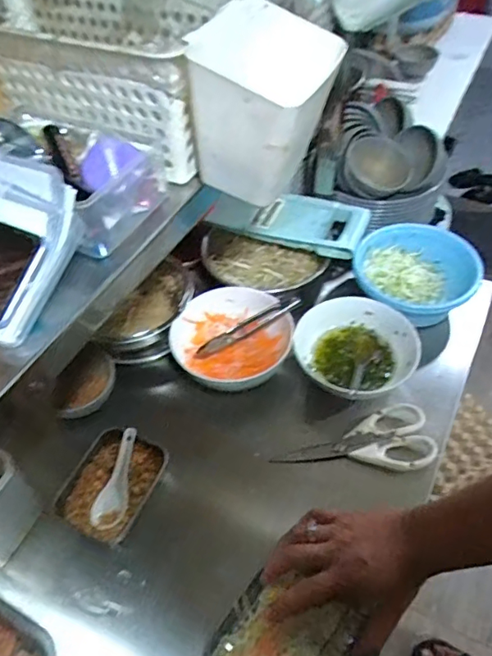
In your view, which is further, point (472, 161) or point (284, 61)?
point (472, 161)

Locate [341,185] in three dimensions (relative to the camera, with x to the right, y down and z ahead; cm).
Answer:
(17.0, -25.4, 93.1)

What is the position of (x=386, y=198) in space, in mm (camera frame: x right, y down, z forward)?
(239, -219, 887)

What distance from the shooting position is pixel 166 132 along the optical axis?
0.442m

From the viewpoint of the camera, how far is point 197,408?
922 mm

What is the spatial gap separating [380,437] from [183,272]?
40.7 cm

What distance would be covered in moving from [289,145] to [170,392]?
572 mm

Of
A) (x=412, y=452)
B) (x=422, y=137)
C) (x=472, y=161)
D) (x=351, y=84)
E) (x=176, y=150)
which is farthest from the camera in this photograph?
(x=472, y=161)

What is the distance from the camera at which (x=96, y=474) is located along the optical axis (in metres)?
0.672

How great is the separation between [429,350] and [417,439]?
0.193 meters

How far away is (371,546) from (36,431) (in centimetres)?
53.5

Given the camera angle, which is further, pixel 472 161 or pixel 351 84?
pixel 472 161

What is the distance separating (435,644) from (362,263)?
960mm

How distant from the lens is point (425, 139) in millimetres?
911

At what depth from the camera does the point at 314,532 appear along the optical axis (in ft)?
1.862

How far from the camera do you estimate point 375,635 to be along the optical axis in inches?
20.65

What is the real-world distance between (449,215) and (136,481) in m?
1.070

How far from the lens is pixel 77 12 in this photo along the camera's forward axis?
0.531 metres

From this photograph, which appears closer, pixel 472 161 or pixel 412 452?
pixel 412 452

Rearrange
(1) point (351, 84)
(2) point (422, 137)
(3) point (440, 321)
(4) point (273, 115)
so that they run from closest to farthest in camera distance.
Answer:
(4) point (273, 115)
(3) point (440, 321)
(2) point (422, 137)
(1) point (351, 84)

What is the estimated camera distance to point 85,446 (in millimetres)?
866

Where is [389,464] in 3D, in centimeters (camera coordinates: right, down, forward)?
(19.1, 18.1, 69.3)

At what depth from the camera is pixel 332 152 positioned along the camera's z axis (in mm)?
947
